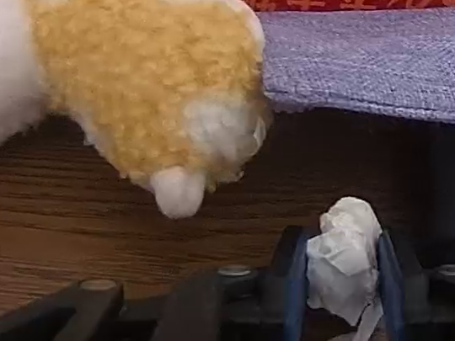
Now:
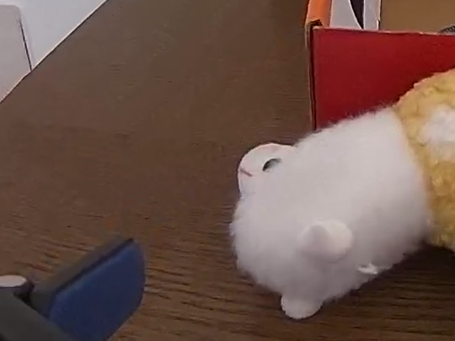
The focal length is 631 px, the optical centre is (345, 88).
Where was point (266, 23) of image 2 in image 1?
out of view
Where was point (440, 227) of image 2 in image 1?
[51, 87]
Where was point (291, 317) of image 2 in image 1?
out of view
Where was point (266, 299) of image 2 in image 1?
out of view
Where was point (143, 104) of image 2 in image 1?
out of view
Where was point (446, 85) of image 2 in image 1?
out of view
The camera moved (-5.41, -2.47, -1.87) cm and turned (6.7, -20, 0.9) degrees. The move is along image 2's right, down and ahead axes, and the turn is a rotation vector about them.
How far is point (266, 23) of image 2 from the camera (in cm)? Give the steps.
Match in image 1: out of view, so can't triangulate
Depth by eye ≈ 41.9 cm
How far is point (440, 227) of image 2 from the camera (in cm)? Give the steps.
Match in image 1: (51, 87)
Lens distortion: too large to triangulate
Depth by eye ≈ 20.3 cm
